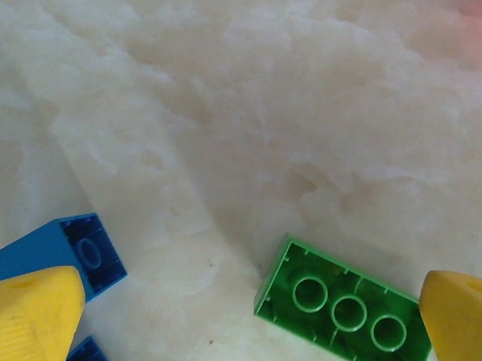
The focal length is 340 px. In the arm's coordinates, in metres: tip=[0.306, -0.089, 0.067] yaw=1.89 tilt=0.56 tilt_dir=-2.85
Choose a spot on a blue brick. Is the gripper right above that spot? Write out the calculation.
Blue brick: pixel (75, 241)
Going straight down, the gripper lands at: (248, 253)
Error right in the picture ≈ -0.067 m
Error up in the picture ≈ 0.006 m
Picture right, in the arm's axes = (cos(yaw), sin(yaw)) = (cos(1.89), sin(1.89)) = (-0.314, 0.949)
Picture up, in the arm's axes = (-sin(yaw), cos(yaw)) = (-0.949, -0.314)
Move = error right · picture right + error up · picture up = -0.067 · (-0.314, 0.949) + 0.006 · (-0.949, -0.314) = (0.015, -0.065) m
Goal = tip + move = (0.306, -0.089) + (0.015, -0.065) = (0.321, -0.154) m
Distance to move = √(0.015² + (-0.065)²) = 0.067 m
Lined up (within 0.02 m)? 0.067 ≥ 0.02, so no
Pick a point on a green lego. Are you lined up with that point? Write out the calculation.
Green lego: pixel (312, 295)
Going straight down, the gripper lands at: (248, 253)
Error right in the picture ≈ 0.024 m
Error up in the picture ≈ -0.013 m
Picture right, in the arm's axes = (cos(yaw), sin(yaw)) = (cos(1.89), sin(1.89)) = (-0.314, 0.949)
Picture up, in the arm's axes = (-sin(yaw), cos(yaw)) = (-0.949, -0.314)
Move = error right · picture right + error up · picture up = 0.024 · (-0.314, 0.949) + (-0.013) · (-0.949, -0.314) = (0.005, 0.027) m
Goal = tip + move = (0.306, -0.089) + (0.005, 0.027) = (0.311, -0.062) m
Distance to move = √(0.005² + 0.027²) = 0.027 m
Lined up (within 0.02 m)? 0.027 ≥ 0.02, so no
